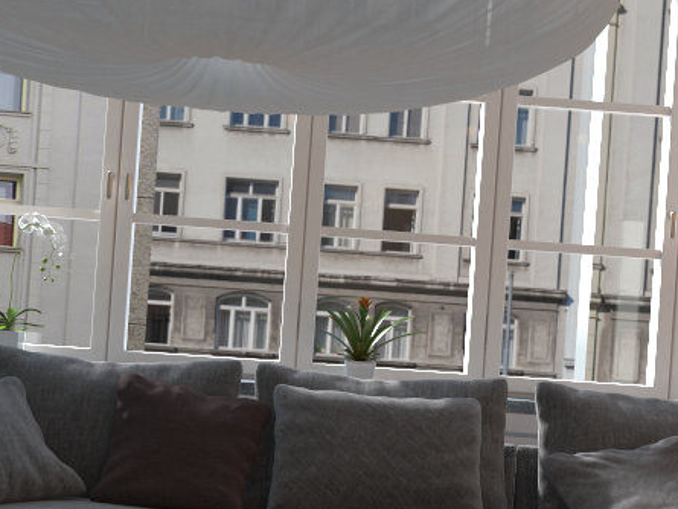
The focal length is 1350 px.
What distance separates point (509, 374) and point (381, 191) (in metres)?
9.88

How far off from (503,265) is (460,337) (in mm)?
53666

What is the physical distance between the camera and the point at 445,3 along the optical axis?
2.16 meters

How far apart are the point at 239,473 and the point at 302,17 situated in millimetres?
2141

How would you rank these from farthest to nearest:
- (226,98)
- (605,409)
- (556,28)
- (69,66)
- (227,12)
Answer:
1. (605,409)
2. (226,98)
3. (69,66)
4. (556,28)
5. (227,12)

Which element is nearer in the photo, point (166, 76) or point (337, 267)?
point (166, 76)

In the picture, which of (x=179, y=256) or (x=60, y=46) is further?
(x=179, y=256)

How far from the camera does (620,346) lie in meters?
54.0

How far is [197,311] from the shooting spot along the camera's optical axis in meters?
61.2

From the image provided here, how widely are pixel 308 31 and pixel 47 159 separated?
61.2m

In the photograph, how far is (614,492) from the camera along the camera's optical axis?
399 centimetres

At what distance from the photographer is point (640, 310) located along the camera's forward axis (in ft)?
177

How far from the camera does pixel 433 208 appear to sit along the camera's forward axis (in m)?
59.3

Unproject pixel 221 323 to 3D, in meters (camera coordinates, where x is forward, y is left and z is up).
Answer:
(60.94, 5.33, -3.15)

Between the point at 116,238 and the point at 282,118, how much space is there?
186ft

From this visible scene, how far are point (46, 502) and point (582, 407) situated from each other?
171 centimetres

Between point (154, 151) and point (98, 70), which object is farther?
point (154, 151)

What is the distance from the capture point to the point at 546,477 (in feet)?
13.9

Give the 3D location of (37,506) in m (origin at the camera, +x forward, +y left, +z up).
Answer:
(3.75, 0.85, -0.71)

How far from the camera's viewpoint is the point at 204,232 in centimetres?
6153

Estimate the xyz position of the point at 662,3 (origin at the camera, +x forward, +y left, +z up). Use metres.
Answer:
(54.94, -12.90, 9.98)

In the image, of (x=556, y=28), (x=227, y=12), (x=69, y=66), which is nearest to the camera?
(x=227, y=12)

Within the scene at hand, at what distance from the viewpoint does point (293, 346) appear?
490 centimetres
